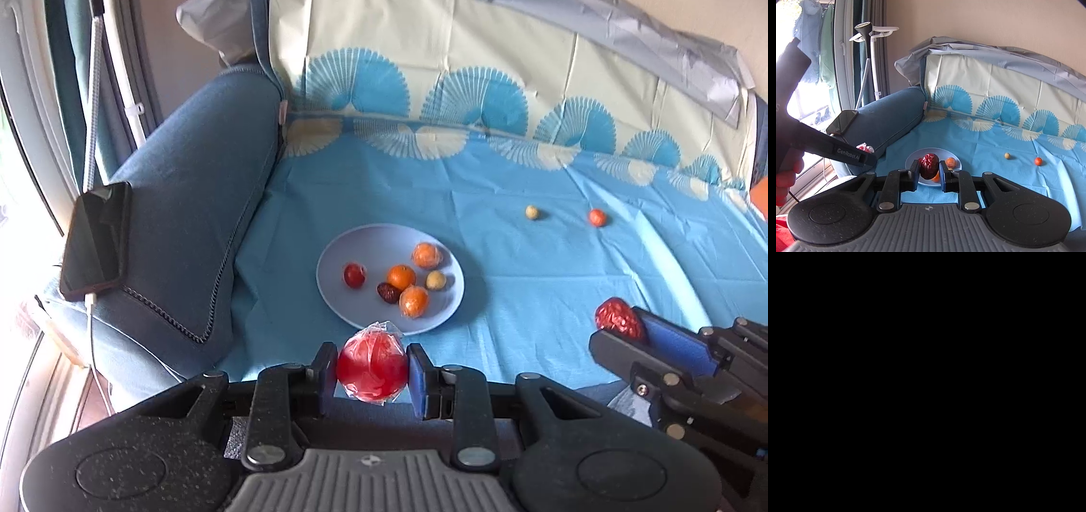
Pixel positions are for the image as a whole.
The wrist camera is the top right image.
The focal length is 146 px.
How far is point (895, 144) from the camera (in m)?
0.637
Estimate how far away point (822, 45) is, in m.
1.035
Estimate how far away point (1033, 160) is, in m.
0.522
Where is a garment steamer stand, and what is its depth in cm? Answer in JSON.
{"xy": [869, 58], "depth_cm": 83.3}
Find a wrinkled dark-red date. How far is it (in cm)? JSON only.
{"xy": [929, 166], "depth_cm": 12.5}
